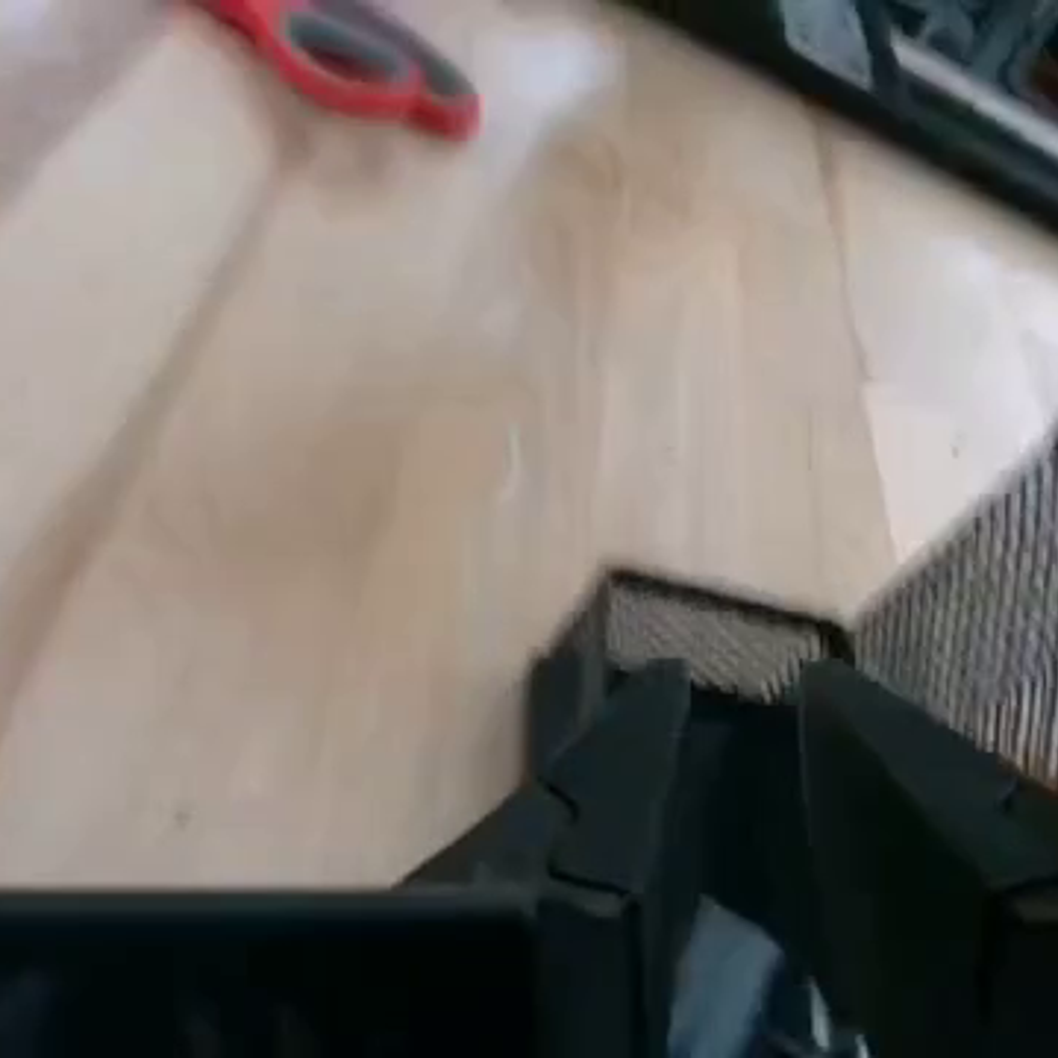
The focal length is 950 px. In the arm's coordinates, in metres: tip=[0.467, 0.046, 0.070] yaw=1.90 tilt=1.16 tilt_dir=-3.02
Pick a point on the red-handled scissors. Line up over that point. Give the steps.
Red-handled scissors: pixel (345, 54)
Where the gripper would land: (504, 936)
Error right in the image ≈ -0.087 m
Error up in the image ≈ 0.237 m
Image right, in the arm's axes = (cos(yaw), sin(yaw)) = (cos(1.90), sin(1.90)) = (-0.323, 0.946)
Image up, in the arm's axes = (-sin(yaw), cos(yaw)) = (-0.946, -0.323)
Move = error right × image right + error up × image up = -0.087 × (-0.323, 0.946) + 0.237 × (-0.946, -0.323) = (-0.196, -0.159) m
Target = tip + move = (0.467, 0.046) + (-0.196, -0.159) = (0.271, -0.113) m
Length of the move = √((-0.196)² + (-0.159)²) = 0.252 m
Lined up before the move (within 0.02 m)? 0.252 ≥ 0.02, so no
